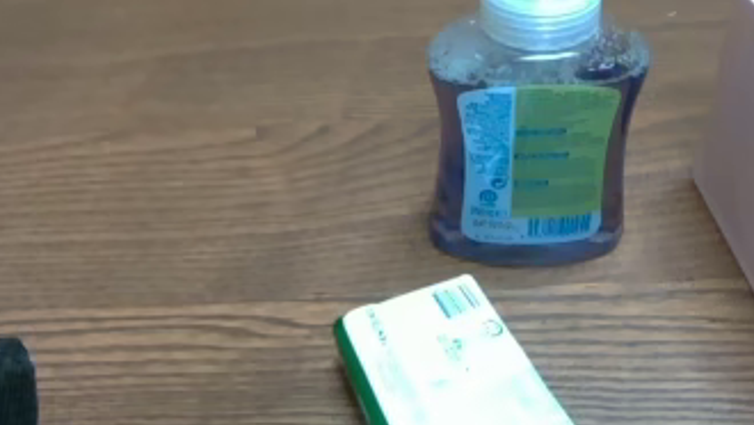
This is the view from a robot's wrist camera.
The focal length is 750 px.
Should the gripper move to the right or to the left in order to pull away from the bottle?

left

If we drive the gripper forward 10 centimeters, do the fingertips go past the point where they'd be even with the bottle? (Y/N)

N

